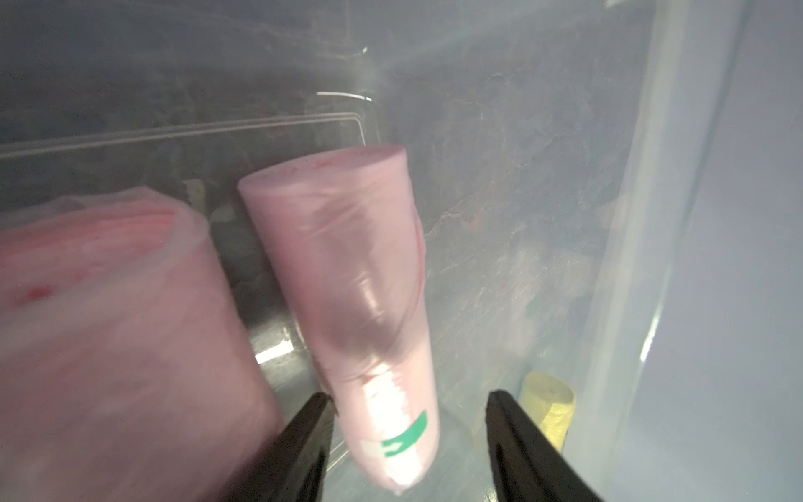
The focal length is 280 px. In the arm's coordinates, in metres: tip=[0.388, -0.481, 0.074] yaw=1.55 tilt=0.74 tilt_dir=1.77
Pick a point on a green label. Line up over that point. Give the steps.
Green label: pixel (397, 445)
Going straight down, the gripper lands at: (391, 394)
Offset right in the picture: about 0.001 m
Offset up in the picture: about -0.024 m
Picture right, in the arm's axes = (cos(yaw), sin(yaw)) = (cos(1.55), sin(1.55)) = (0.021, 1.000)
Picture up, in the arm's axes = (-sin(yaw), cos(yaw)) = (-1.000, 0.021)
Move = offset right * picture right + offset up * picture up = 0.001 * (0.021, 1.000) + (-0.024) * (-1.000, 0.021) = (0.024, 0.000) m
New position = tip + move = (0.388, -0.481) + (0.024, 0.000) = (0.412, -0.481) m
Distance to move = sqrt(0.024^2 + 0.000^2) = 0.024 m
Lined up to begin with (within 0.02 m)? 0.024 >= 0.02, so no
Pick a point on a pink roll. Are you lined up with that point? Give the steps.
Pink roll: pixel (364, 314)
Going straight down, the gripper lands at: (391, 394)
Offset right in the picture: about -0.008 m
Offset up in the picture: about 0.032 m
Picture right, in the arm's axes = (cos(yaw), sin(yaw)) = (cos(1.55), sin(1.55)) = (0.021, 1.000)
Picture up, in the arm's axes = (-sin(yaw), cos(yaw)) = (-1.000, 0.021)
Move = offset right * picture right + offset up * picture up = -0.008 * (0.021, 1.000) + 0.032 * (-1.000, 0.021) = (-0.032, -0.007) m
New position = tip + move = (0.388, -0.481) + (-0.032, -0.007) = (0.356, -0.488) m
Distance to move = sqrt((-0.032)^2 + (-0.007)^2) = 0.033 m
Lined up (within 0.02 m)? 0.033 >= 0.02, so no
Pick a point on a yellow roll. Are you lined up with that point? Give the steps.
Yellow roll: pixel (548, 403)
Going straight down, the gripper lands at: (391, 394)
Offset right in the picture: about 0.199 m
Offset up in the picture: about -0.145 m
Picture right, in the arm's axes = (cos(yaw), sin(yaw)) = (cos(1.55), sin(1.55)) = (0.021, 1.000)
Picture up, in the arm's axes = (-sin(yaw), cos(yaw)) = (-1.000, 0.021)
Move = offset right * picture right + offset up * picture up = 0.199 * (0.021, 1.000) + (-0.145) * (-1.000, 0.021) = (0.149, 0.196) m
New position = tip + move = (0.388, -0.481) + (0.149, 0.196) = (0.537, -0.285) m
Distance to move = sqrt(0.149^2 + 0.196^2) = 0.246 m
Lined up (within 0.02 m)? 0.246 >= 0.02, so no
